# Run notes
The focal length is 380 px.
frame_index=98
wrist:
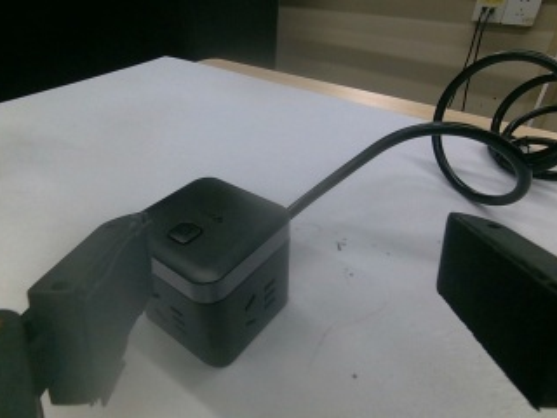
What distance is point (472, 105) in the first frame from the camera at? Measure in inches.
53.8 inches.
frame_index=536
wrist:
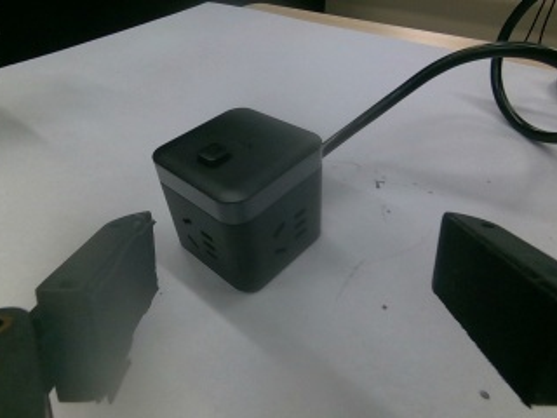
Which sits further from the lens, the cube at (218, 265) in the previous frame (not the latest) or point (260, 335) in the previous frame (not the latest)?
Point (260, 335) in the previous frame (not the latest).
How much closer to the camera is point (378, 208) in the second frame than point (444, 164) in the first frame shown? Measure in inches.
3.3 inches.
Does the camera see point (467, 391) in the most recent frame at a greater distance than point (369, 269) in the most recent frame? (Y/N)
N.
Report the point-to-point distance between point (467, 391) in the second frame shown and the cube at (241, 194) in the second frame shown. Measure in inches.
4.3 inches.
